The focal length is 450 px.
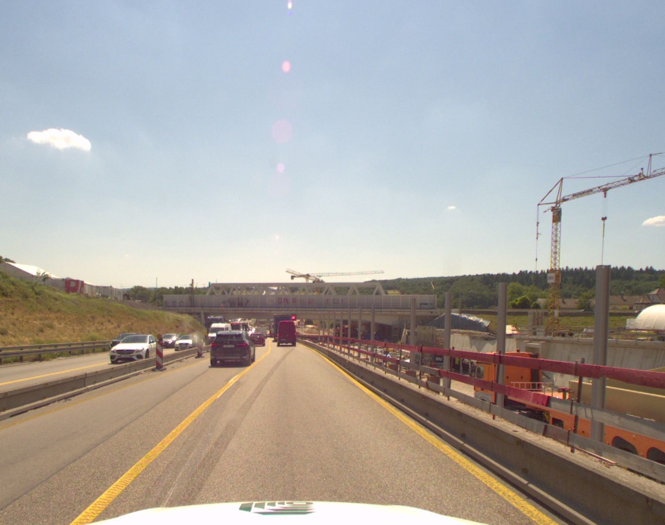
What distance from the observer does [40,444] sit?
5438 mm

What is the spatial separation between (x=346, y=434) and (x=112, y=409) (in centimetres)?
495

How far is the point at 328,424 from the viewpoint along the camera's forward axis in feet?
23.2

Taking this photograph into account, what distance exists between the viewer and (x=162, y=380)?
13.3 m

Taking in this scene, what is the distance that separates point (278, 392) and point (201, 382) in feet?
11.4

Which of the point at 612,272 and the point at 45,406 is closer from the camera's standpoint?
the point at 45,406

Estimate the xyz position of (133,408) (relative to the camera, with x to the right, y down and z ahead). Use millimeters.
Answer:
(-4022, 2870, 8379)

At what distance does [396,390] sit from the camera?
9.33m

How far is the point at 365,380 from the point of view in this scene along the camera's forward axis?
499 inches

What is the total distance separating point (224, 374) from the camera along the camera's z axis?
15743mm

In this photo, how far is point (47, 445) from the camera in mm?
5340

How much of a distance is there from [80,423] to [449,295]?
18658 millimetres

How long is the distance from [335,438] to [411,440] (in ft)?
3.42

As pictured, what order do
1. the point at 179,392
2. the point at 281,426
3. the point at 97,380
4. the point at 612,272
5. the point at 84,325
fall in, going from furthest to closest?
the point at 84,325 > the point at 612,272 > the point at 97,380 > the point at 179,392 > the point at 281,426

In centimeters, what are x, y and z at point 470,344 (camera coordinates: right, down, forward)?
(1963, 1205, 6837)

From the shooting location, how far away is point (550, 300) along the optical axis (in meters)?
77.6

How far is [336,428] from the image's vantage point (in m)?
6.84

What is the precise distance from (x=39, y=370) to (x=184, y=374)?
766cm

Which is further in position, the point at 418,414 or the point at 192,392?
the point at 192,392

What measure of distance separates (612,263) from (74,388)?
14114 millimetres

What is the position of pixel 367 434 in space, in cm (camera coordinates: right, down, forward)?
(49, 250, 648)

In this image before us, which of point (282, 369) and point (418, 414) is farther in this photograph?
point (282, 369)

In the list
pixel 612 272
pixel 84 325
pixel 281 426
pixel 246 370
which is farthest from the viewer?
pixel 84 325
